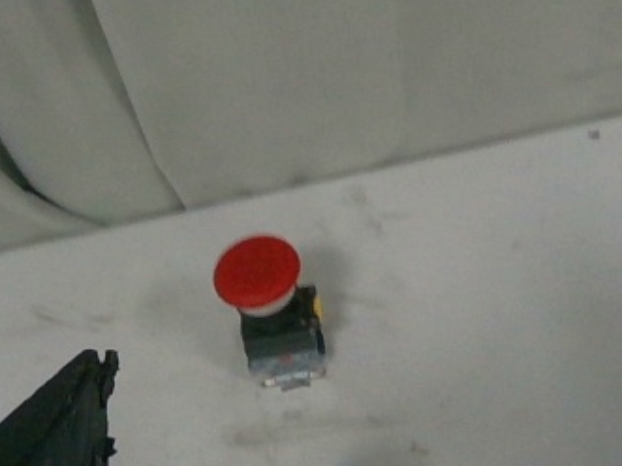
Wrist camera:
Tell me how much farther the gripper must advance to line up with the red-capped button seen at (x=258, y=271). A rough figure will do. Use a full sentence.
The forward distance from the fingertips along the gripper's pointing direction to the red-capped button seen at (x=258, y=271) is 18 centimeters.

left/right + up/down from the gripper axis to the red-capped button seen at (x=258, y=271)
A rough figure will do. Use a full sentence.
The in-plane displacement from the gripper axis to the red-capped button seen at (x=258, y=271) amounts to 4 centimeters left and 12 centimeters down.

